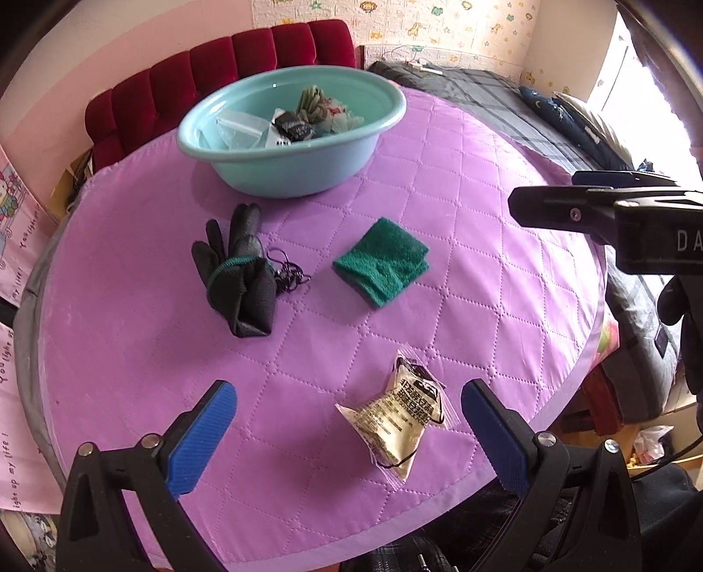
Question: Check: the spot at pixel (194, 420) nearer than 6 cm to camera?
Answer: No.

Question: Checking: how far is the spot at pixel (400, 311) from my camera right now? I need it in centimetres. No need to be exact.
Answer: 23 cm.

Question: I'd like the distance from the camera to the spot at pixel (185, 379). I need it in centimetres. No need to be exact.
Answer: 20 cm.

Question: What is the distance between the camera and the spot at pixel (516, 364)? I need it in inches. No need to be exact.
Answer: 8 in.

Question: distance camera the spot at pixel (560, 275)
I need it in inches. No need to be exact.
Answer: 10 in.

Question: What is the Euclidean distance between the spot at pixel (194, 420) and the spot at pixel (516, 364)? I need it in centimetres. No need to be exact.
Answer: 25 cm.

